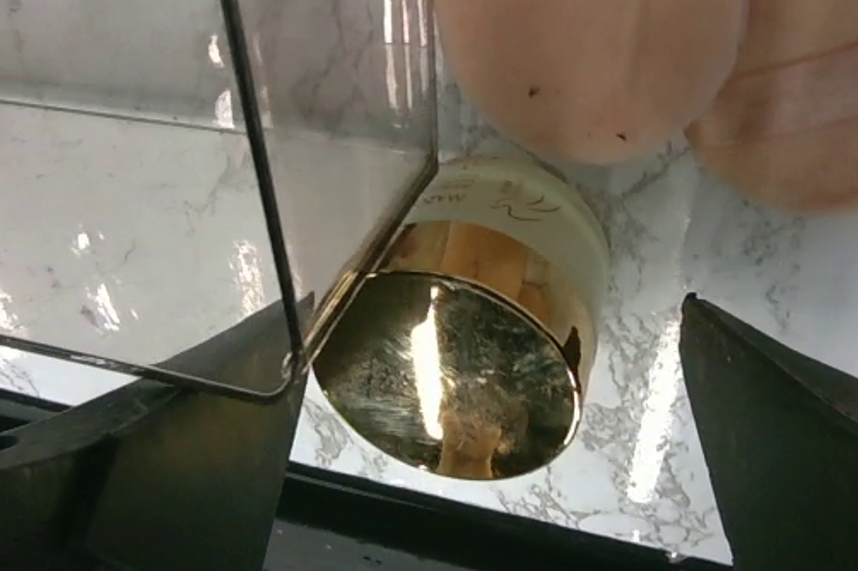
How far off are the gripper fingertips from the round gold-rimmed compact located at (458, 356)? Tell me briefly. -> 2.7 centimetres, roughly.
